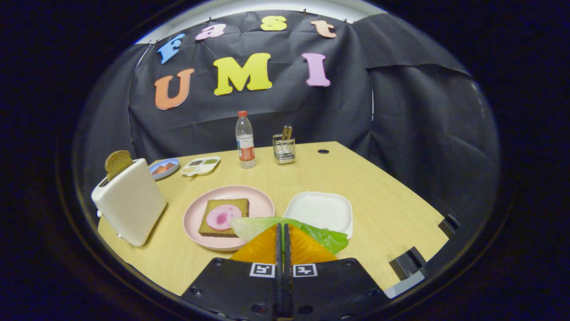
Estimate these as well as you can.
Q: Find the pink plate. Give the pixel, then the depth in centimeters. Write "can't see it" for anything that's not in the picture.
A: (x=258, y=203), 32.2 cm
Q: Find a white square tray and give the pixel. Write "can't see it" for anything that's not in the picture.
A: (x=318, y=209)
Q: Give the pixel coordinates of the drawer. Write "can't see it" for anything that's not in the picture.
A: can't see it
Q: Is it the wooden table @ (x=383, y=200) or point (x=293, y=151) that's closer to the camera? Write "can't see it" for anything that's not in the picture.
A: wooden table @ (x=383, y=200)
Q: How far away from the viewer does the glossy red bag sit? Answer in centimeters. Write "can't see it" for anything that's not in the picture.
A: can't see it
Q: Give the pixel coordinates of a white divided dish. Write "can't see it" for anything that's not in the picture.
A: (x=200, y=165)
